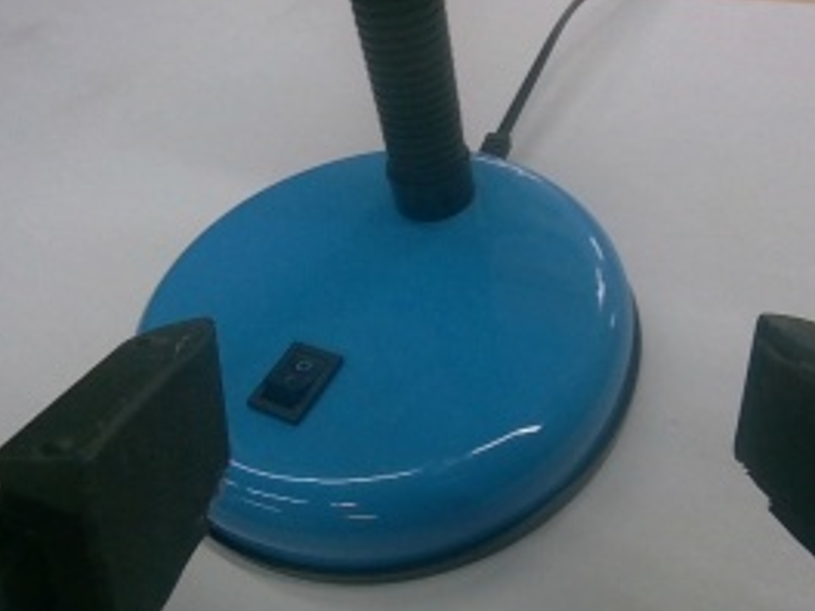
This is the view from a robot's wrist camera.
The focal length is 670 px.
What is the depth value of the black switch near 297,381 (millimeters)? ~162 mm
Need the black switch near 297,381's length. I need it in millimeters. ~20 mm
